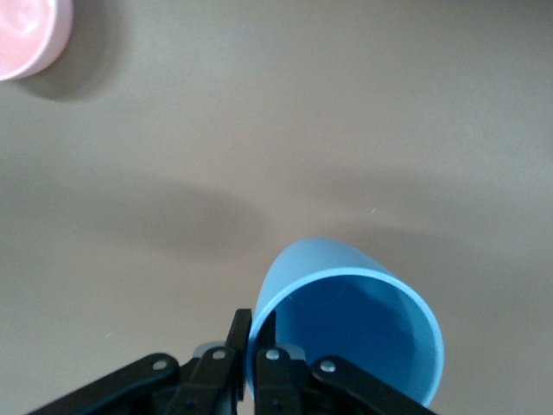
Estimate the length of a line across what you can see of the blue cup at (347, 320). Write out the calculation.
Real size: about 7.0 cm
Edge pixels: (254, 314), (438, 326)
Size in the image = sqrt((438 - 254)^2 + (326 - 314)^2) = 184 px
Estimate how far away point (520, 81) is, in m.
0.303
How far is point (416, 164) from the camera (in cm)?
32.6
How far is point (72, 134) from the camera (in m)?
0.329
